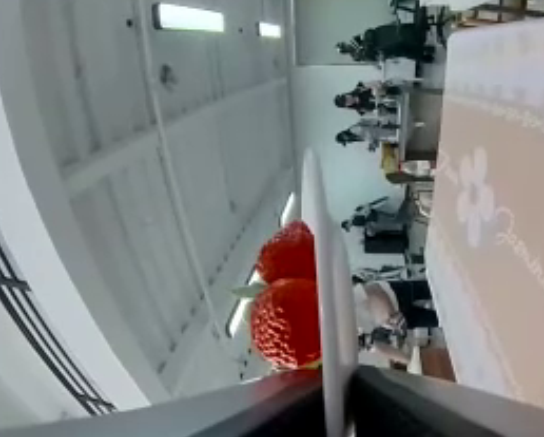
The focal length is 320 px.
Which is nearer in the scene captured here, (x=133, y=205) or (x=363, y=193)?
(x=133, y=205)

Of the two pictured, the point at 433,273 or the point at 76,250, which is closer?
the point at 433,273

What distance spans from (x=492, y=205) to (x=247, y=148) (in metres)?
4.453

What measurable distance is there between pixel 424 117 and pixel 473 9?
217.9cm

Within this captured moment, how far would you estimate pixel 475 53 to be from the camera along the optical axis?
0.430 meters

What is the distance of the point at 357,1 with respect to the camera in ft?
14.148

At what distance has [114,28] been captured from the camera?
2.114m

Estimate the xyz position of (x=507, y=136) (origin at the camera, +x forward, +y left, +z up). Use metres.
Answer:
(0.344, -0.313, 0.113)

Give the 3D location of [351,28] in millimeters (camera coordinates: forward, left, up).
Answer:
(4534, -1167, 3087)

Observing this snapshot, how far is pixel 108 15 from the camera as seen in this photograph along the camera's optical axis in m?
2.028

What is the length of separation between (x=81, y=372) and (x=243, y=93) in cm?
363.8

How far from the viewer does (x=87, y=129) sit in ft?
6.641

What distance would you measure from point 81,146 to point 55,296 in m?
0.934

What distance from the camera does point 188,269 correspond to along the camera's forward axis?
10.686ft

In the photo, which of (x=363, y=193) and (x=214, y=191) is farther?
(x=363, y=193)

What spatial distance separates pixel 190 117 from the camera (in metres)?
2.943

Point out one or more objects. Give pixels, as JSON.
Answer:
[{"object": "plate", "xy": [327, 300]}]

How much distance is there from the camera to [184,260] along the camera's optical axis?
317.5 cm
